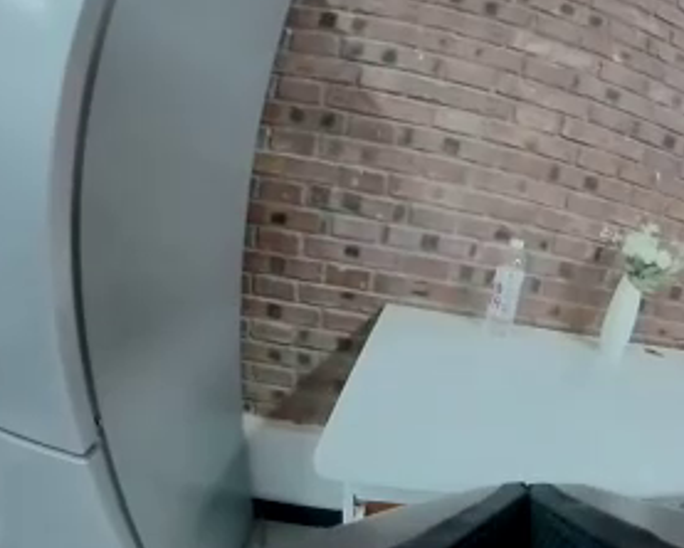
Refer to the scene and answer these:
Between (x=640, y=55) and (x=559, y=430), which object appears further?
(x=640, y=55)

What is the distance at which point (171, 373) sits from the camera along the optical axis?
0.673 metres

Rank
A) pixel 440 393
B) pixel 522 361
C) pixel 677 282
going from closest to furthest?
pixel 440 393, pixel 522 361, pixel 677 282

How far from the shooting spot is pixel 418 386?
1.829 feet

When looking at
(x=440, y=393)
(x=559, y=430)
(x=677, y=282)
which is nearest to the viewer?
(x=559, y=430)

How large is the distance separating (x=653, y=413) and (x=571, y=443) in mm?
232

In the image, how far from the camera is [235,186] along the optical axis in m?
0.818

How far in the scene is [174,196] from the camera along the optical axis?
61.2 cm

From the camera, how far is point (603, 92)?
0.711 metres

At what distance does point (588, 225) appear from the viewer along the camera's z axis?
783mm

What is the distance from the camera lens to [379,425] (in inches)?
17.95

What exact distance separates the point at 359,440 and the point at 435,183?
61.9 centimetres

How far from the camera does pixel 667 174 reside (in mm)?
701

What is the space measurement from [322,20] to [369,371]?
0.782 m

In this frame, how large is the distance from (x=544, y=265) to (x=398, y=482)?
2.249 ft

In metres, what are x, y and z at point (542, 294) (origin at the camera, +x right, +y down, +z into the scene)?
(0.489, 0.050, 0.846)

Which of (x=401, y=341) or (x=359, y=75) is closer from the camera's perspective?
(x=401, y=341)

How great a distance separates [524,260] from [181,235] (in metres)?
0.721

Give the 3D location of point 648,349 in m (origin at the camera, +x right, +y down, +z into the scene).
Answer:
(0.794, 0.204, 0.755)

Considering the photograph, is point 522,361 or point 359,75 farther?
point 359,75

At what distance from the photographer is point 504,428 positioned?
453 mm

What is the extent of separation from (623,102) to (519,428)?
82.7cm

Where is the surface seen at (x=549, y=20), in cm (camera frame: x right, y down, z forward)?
(42.7, -62.6, 71.3)
